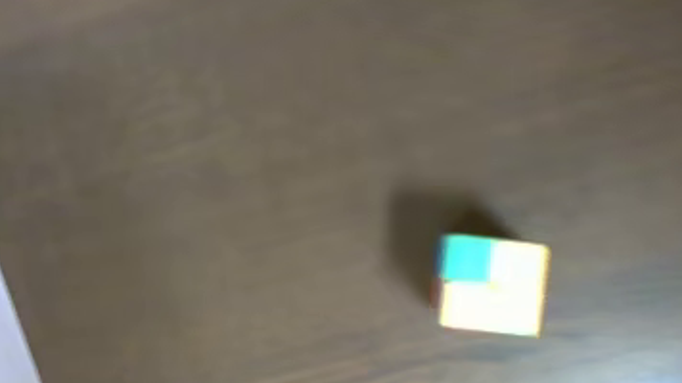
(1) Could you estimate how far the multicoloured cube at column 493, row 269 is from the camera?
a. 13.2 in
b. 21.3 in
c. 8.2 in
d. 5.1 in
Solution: a. 13.2 in
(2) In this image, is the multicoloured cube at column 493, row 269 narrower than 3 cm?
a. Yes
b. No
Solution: b. No
